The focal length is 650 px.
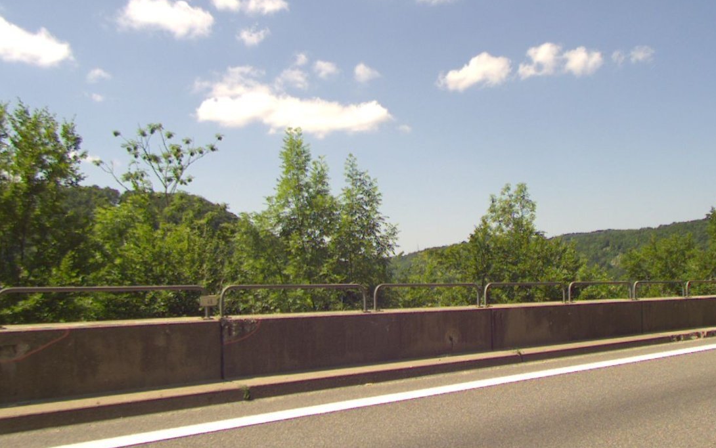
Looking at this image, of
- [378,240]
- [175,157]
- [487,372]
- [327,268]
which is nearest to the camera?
[487,372]

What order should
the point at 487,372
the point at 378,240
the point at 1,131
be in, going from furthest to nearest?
1. the point at 378,240
2. the point at 1,131
3. the point at 487,372

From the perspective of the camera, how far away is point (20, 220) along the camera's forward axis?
1210 centimetres

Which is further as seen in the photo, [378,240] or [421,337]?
[378,240]

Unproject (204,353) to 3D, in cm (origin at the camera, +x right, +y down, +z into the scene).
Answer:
(-183, 148, 778)

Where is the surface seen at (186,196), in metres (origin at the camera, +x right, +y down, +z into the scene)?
(-5.46, -0.83, 21.08)

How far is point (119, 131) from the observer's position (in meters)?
21.6

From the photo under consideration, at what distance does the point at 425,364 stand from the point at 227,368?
2.84 m

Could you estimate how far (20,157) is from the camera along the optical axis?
11421 millimetres

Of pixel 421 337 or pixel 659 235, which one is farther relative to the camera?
pixel 659 235

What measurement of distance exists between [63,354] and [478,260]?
55.3 feet

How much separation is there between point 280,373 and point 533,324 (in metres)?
5.39

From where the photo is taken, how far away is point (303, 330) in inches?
342

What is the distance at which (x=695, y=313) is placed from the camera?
606 inches

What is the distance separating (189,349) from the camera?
766cm

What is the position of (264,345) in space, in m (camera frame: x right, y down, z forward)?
(-1.19, 1.50, 8.28)

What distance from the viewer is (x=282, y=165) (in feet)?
55.1

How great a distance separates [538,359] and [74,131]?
402 inches

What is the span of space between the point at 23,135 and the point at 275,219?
5.86 metres

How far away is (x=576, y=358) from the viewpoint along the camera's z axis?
10.6m

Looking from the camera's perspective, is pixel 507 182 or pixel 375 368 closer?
pixel 375 368

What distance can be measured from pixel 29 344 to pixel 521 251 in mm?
17872

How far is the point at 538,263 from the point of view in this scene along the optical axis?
68.8 ft
